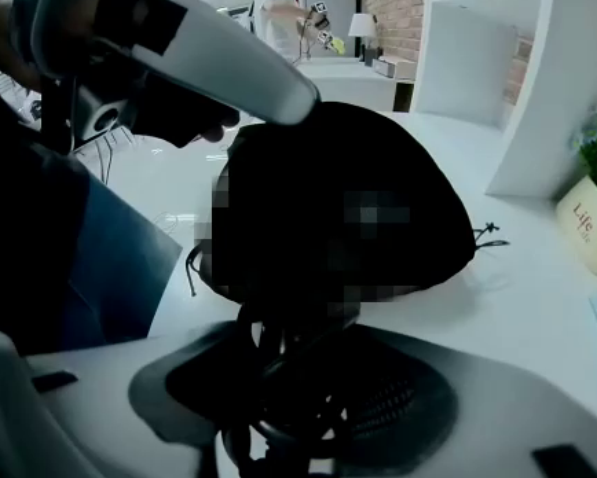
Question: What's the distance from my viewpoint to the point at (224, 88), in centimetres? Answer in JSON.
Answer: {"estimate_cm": 6.1}

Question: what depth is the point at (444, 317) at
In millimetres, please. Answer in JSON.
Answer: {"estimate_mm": 145}

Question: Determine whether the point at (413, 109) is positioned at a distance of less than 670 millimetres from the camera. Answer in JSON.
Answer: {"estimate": true}

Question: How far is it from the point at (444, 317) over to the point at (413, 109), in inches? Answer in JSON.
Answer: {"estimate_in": 17.4}

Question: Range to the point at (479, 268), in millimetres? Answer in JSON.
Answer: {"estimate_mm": 164}

